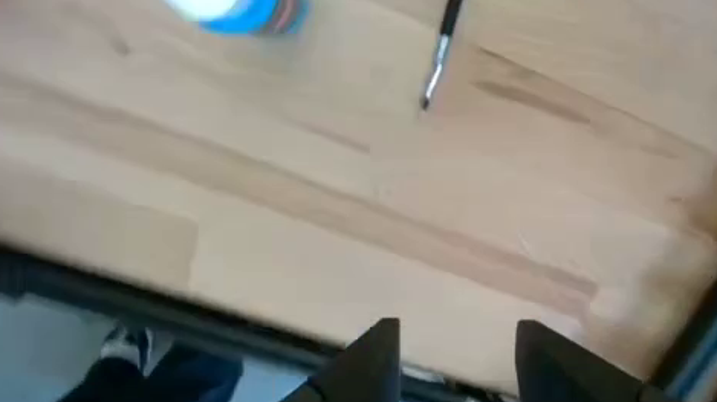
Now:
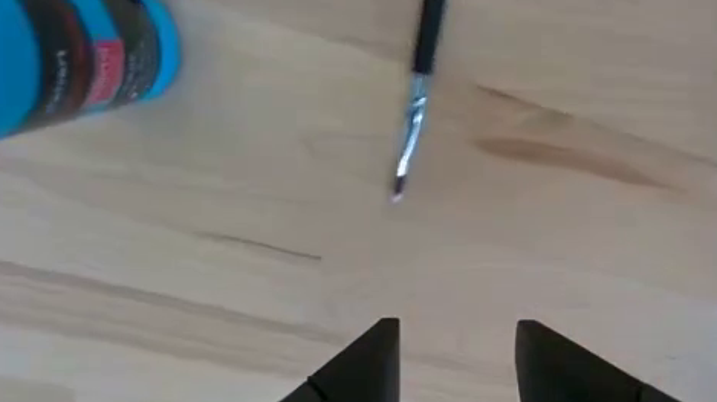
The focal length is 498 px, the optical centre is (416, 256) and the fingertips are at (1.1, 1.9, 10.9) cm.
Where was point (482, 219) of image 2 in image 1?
[475, 134]
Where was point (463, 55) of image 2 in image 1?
[473, 27]
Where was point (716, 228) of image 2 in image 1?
[624, 157]
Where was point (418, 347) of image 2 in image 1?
[426, 221]
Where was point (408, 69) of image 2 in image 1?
[438, 31]
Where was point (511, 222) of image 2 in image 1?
[493, 138]
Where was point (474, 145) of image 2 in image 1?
[473, 85]
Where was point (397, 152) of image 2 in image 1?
[425, 83]
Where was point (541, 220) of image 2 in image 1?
[513, 140]
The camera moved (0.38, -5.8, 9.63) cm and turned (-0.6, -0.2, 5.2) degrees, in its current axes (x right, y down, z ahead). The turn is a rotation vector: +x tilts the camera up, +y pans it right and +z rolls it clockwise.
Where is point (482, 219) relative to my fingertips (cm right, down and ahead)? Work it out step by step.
Match in image 1: (475, 134)
Lens distortion: small
Corrected for the turn = (475, 134) rotated by (0.6, 0.2, -5.2) degrees = (465, 123)
Shift in y = 123 - 219 = -96 px
Pixels from centre = 123 - 256 = -133 px
Depth = (focal length · move down - pixels from centre · move ahead) / shift = (498 · (-5.8) - (-133) · 9.63) / (-96) = (-2888.4 - (-1280.79)) / (-96) = -1607.61 / (-96) = 16.7 cm
Right of the camera = (x - centre x) · depth / focal length = (482 - 416) · 16.7 / 498 = 2.2 cm
Down from the camera = (y - centre y) · depth / focal length = (219 - 256) · 16.7 / 498 = -1.2 cm
From the fingertips = (right, down, depth) - fingertips = (2.2, -1.2, 16.7) - (1.1, 1.9, 10.9) = (1.1, -3.1, 5.8) cm
Would the fingertips close on that exact spot? no
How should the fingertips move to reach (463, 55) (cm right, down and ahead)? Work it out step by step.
Match in image 1: (473, 27)
Lens distortion: small
Corrected for the turn = (473, 27) rotated by (0.6, 0.2, -5.2) degrees = (454, 16)
Shift in y = 16 - 55 = -39 px
Pixels from centre = 16 - 256 = -240 px
Depth = (focal length · move down - pixels from centre · move ahead) / shift = (498 · (-5.8) - (-240) · 9.63) / (-39) = (-2888.4 - (-2311.2)) / (-39) = -577.2 / (-39) = 14.8 cm
Right of the camera = (x - centre x) · depth / focal length = (463 - 416) · 14.8 / 498 = 1.4 cm
Down from the camera = (y - centre y) · depth / focal length = (55 - 256) · 14.8 / 498 = -6.0 cm
From the fingertips = (right, down, depth) - fingertips = (1.4, -6.0, 14.8) - (1.1, 1.9, 10.9) = (0.3, -7.9, 3.9) cm
Would the fingertips close on that exact spot? no
